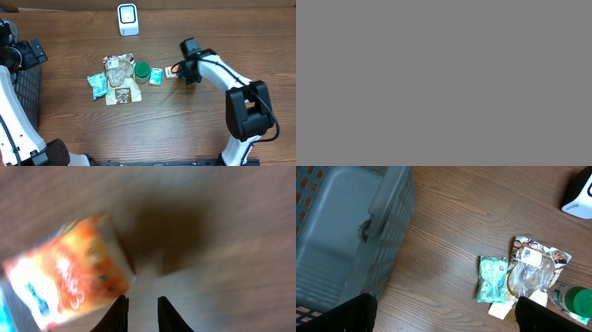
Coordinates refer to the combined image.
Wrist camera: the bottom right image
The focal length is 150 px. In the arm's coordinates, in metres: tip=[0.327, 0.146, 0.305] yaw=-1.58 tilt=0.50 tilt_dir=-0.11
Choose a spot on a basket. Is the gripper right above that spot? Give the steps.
Basket: at (337, 235)
Where the gripper would land: (437, 266)
Gap right in the picture ≈ -0.251 m
Gap up in the picture ≈ 0.078 m
Picture right, in the arm's axes = (cos(yaw), sin(yaw)) = (cos(-1.58), sin(-1.58)) = (-0.009, -1.000)
Picture up, in the arm's axes = (-sin(yaw), cos(yaw)) = (1.000, -0.009)
Move = gap right × picture right + gap up × picture up = -0.251 × (-0.009, -1.000) + 0.078 × (1.000, -0.009) = (0.080, 0.250) m
Goal = tip + move = (0.327, 0.146) + (0.080, 0.250) = (0.407, 0.396) m
Distance to move = √(0.080² + 0.250²) = 0.262 m
Lined up (within 0.02 m)? 0.262 ≥ 0.02, so no
